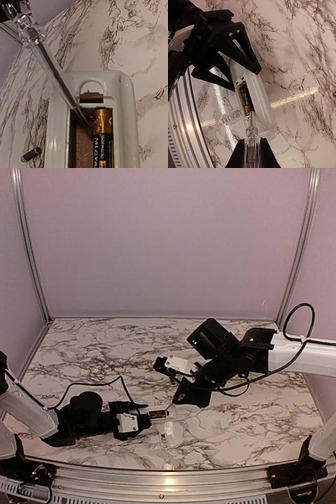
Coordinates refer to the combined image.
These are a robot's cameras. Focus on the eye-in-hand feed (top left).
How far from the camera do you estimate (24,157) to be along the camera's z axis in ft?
0.902

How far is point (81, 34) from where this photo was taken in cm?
41.1

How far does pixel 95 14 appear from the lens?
0.427 metres

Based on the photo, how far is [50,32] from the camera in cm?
60.5

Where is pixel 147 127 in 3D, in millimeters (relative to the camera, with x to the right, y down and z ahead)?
(60, 40, 172)

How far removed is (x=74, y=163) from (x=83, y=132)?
16mm

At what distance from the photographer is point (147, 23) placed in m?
0.269

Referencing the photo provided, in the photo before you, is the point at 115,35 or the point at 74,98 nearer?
the point at 74,98

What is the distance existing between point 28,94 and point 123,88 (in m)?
0.355

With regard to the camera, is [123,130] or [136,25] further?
[136,25]

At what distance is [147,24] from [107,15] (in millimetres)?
132

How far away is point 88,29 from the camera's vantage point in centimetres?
40.1

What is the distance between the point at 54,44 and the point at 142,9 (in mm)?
262

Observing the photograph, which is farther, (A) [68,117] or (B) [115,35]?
(B) [115,35]

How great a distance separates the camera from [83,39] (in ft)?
1.276

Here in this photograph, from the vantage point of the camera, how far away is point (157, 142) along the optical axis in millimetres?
156

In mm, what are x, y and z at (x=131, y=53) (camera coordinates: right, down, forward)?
(63, -41, 255)
